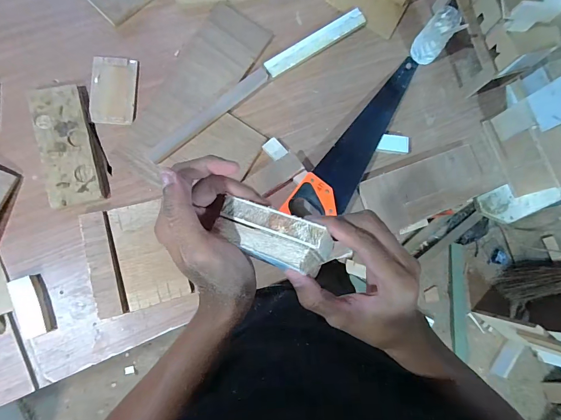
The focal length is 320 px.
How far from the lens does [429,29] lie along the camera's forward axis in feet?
2.292

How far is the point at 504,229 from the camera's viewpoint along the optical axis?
146.4 cm

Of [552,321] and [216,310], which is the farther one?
[552,321]

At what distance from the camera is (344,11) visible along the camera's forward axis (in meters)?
0.769

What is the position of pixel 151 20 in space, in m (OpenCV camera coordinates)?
(-0.272, -0.405, 0.743)

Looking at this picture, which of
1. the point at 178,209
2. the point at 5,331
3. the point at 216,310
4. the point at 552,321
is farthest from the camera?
the point at 552,321

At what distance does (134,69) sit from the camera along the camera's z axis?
722 mm

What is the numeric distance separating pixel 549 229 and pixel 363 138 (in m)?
1.222

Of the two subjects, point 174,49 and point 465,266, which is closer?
point 174,49

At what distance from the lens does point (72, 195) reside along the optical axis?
65.7 centimetres

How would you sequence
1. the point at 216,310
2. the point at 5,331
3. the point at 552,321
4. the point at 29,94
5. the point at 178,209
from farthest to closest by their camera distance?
1. the point at 552,321
2. the point at 29,94
3. the point at 5,331
4. the point at 216,310
5. the point at 178,209

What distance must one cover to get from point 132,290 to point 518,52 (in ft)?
2.923

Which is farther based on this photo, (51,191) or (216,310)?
(51,191)

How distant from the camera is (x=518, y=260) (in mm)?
1442

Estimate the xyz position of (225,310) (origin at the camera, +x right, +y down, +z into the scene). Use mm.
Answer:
(-43, 81, 256)

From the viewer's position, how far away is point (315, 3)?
77.0 cm

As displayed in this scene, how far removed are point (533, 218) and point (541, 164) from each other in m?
0.964

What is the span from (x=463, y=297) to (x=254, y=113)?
129.5 centimetres

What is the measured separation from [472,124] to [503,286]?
1.087m

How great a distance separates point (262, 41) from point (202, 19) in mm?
136

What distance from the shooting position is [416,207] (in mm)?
709

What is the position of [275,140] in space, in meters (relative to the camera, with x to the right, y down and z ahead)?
(-0.008, -0.146, 0.703)

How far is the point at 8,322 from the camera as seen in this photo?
2.044ft
